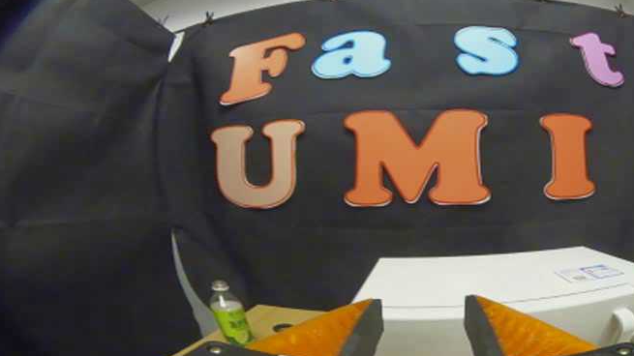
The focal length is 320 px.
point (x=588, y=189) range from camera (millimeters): 487
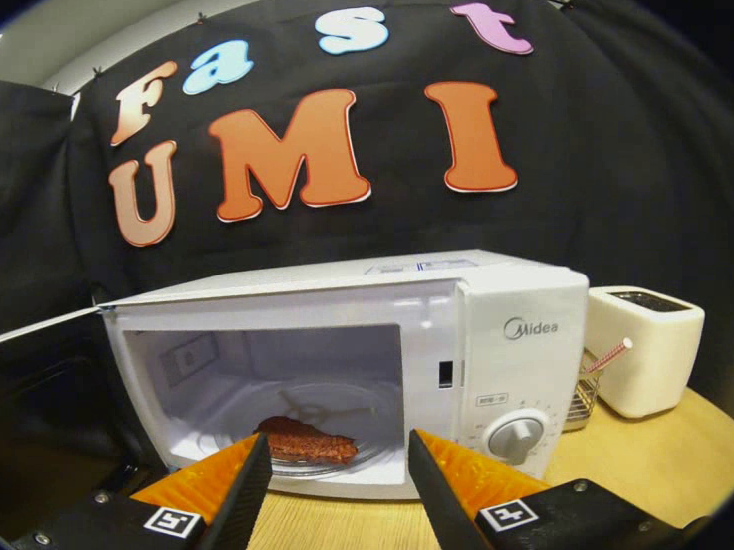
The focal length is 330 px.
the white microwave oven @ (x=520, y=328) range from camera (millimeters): 162
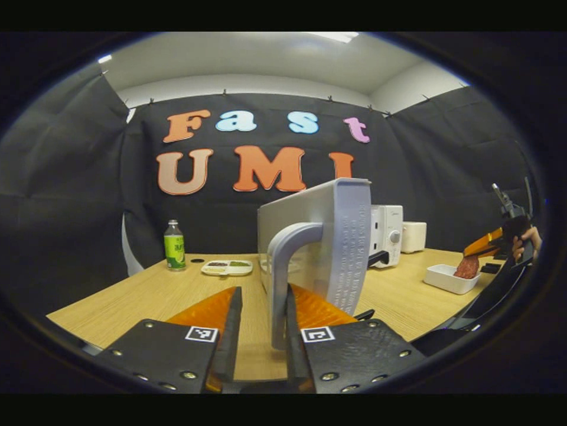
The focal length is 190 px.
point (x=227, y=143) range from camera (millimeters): 905
